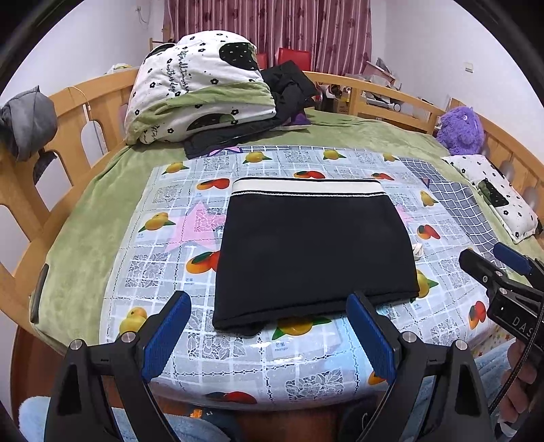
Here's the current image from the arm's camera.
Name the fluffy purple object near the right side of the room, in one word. Pillow
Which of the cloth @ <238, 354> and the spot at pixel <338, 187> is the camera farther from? The spot at pixel <338, 187>.
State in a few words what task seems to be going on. Folding or spreading laundry on a bed
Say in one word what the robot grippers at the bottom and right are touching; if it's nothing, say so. Nothing
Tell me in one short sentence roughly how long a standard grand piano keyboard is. A standard 88-key piano keyboard is about 1.2 metres long.
